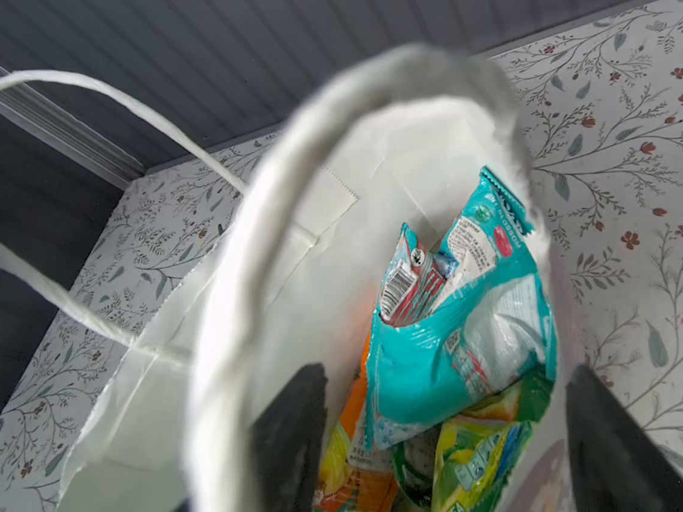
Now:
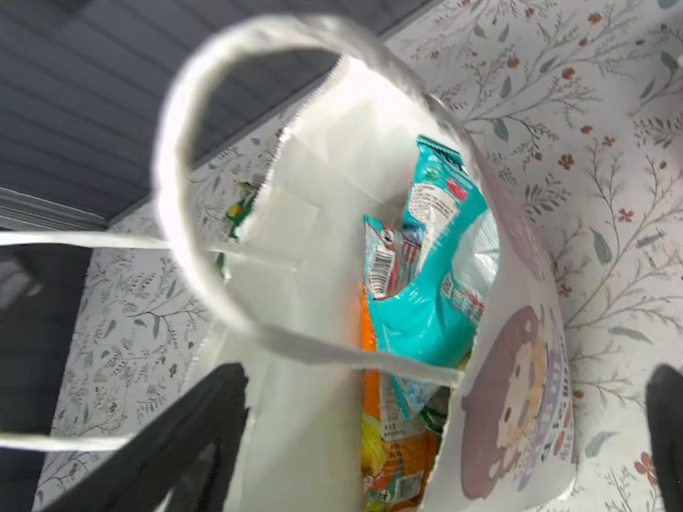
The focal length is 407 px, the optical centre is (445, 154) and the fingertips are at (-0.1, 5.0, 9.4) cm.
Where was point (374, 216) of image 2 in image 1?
[413, 229]
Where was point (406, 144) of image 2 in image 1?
[471, 172]
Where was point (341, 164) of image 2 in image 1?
[397, 166]
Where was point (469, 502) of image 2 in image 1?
out of view
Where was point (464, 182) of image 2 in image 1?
[513, 237]
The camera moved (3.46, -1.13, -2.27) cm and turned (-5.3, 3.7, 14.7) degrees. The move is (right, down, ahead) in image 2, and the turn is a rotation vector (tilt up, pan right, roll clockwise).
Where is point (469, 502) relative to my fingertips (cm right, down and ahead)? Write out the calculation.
In image 1: out of view, so can't triangulate
Estimated depth ≈ 16.0 cm
Right of the camera ≈ 1.0 cm
Down from the camera ≈ 12.9 cm
Offset = (right, down, depth) - fingertips = (1.0, 12.9, 16.0) - (-0.1, 5.0, 9.4) = (1.1, 7.9, 6.6) cm
Is that point where the fingertips would close? no
